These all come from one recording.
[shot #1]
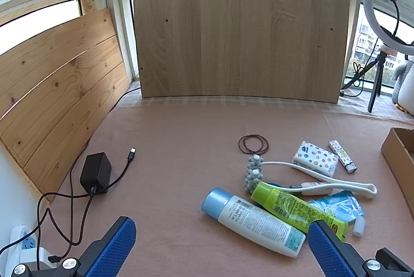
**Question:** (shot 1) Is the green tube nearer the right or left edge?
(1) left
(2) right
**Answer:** (2)

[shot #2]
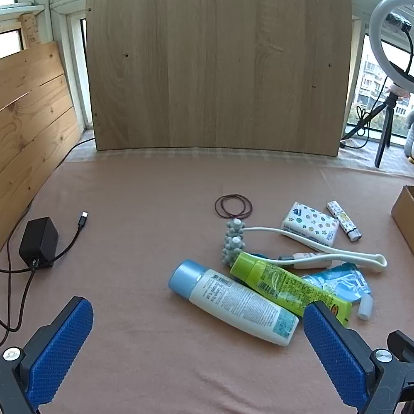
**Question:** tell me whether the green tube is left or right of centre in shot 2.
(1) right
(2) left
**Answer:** (1)

